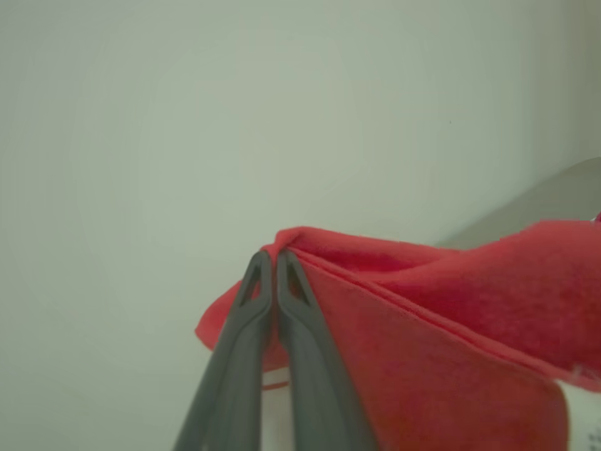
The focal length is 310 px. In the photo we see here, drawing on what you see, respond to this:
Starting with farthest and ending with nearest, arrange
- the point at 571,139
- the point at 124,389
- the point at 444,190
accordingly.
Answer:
the point at 571,139, the point at 444,190, the point at 124,389

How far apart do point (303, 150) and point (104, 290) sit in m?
0.373

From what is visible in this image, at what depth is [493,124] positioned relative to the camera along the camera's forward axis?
0.798 meters

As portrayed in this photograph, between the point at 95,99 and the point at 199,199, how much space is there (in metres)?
0.183

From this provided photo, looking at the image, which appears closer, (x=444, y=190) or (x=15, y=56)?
(x=15, y=56)

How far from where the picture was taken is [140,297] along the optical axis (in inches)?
16.95

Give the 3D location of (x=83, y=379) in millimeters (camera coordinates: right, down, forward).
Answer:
(-309, 221, 409)

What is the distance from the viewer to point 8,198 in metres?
0.325

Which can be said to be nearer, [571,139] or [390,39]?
[390,39]

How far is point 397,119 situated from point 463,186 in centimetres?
28.8

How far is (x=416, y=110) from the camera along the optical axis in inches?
25.23

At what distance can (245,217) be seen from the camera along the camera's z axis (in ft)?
1.614

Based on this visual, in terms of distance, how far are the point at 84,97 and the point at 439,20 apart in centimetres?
67.1

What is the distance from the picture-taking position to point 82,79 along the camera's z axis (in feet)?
1.099

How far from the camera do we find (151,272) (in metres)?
0.431

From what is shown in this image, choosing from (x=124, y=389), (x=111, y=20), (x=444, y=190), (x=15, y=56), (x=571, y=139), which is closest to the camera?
(x=15, y=56)

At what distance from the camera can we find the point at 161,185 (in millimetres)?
414

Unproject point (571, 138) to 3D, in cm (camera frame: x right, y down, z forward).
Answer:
(93.5, -29.9, 106.0)

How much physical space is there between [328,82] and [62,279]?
49.8 centimetres

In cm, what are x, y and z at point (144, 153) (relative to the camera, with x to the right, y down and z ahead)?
(-20.9, -9.7, 39.2)

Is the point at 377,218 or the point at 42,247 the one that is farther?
the point at 377,218

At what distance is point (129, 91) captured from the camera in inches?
14.38

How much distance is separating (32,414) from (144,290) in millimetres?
227
